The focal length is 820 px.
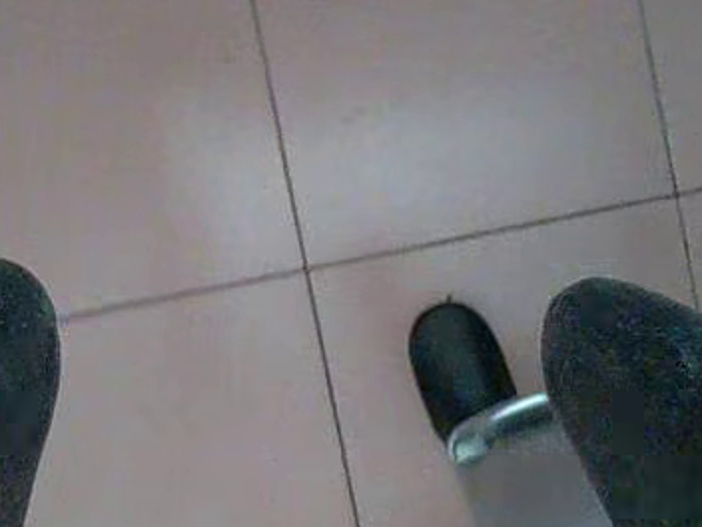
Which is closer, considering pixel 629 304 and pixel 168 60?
pixel 629 304

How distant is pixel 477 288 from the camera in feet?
2.175

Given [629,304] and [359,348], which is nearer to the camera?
[629,304]

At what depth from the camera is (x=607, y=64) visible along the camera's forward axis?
0.652 m

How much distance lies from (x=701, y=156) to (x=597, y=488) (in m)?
0.610

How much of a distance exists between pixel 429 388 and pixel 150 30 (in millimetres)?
377

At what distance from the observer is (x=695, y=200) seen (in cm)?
65.1

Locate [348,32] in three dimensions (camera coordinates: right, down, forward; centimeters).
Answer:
(-0.3, -18.7, 66.2)

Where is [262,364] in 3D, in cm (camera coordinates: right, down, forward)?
(-7.5, 8.5, 67.6)

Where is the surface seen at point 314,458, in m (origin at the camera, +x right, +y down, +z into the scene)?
(-0.031, 0.165, 0.676)

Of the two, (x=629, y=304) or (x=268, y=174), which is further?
(x=268, y=174)

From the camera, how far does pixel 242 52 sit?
667mm

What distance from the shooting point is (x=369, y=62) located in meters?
0.662

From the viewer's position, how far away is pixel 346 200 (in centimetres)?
66.8

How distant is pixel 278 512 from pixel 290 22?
0.410 m

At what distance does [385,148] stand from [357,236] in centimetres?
7.5

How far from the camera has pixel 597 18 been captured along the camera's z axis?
651 millimetres

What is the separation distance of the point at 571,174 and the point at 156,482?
43.1cm

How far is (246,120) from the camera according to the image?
2.196 ft

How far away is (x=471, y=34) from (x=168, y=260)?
1.010ft

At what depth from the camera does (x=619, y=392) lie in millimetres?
88
